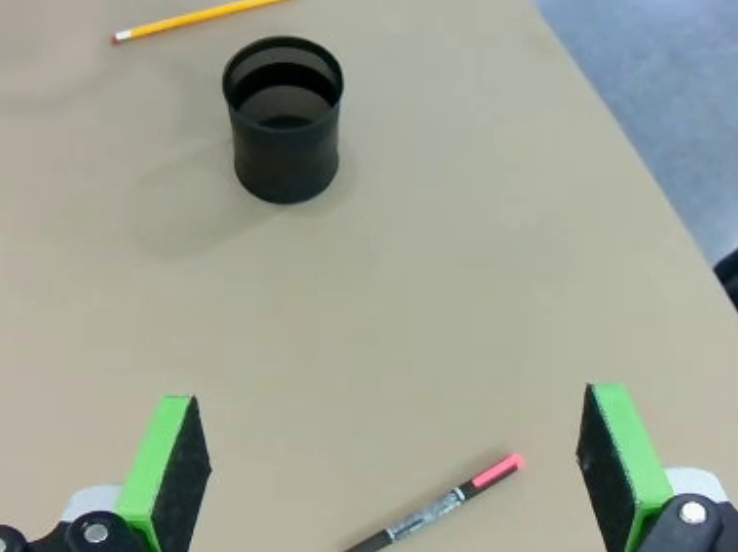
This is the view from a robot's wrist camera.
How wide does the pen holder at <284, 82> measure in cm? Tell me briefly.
7 cm
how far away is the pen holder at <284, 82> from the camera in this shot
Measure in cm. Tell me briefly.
Maybe 52 cm.
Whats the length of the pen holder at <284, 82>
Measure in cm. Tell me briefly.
About 12 cm.
